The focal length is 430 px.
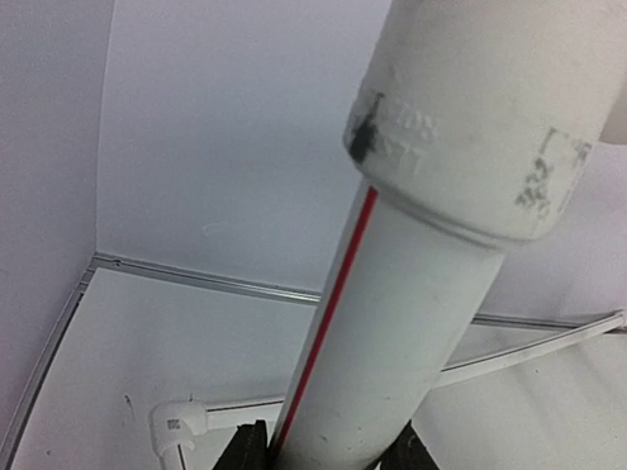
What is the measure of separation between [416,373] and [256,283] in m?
0.554

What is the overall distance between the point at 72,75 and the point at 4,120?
126 millimetres

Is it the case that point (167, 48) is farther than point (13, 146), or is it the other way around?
point (167, 48)

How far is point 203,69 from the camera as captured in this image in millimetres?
460

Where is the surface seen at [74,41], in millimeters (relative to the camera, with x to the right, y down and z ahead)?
(-233, -184, 345)

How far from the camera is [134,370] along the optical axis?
0.419 m

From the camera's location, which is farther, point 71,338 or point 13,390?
point 71,338

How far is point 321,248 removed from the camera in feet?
1.971

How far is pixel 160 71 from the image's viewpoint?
45.7 centimetres

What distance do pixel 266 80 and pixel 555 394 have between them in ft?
1.906

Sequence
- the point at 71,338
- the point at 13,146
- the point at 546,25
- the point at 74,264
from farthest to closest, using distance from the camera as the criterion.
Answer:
the point at 74,264 > the point at 71,338 > the point at 13,146 > the point at 546,25

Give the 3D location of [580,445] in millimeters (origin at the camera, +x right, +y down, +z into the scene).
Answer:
(353, 285, 453)

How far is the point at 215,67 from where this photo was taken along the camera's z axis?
1.513 ft

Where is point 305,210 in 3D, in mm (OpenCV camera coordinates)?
(-10, -32, 569)

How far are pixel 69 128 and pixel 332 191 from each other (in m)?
0.329

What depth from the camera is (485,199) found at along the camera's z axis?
0.048 meters

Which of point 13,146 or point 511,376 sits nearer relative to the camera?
point 13,146

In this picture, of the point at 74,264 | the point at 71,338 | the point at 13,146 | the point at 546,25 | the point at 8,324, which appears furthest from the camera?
the point at 74,264

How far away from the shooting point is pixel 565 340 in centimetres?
63.4

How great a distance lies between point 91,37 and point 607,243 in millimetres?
839

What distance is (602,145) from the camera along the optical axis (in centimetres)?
54.8

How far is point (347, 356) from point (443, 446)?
1.453 feet

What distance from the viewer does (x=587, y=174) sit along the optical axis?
57.3 centimetres
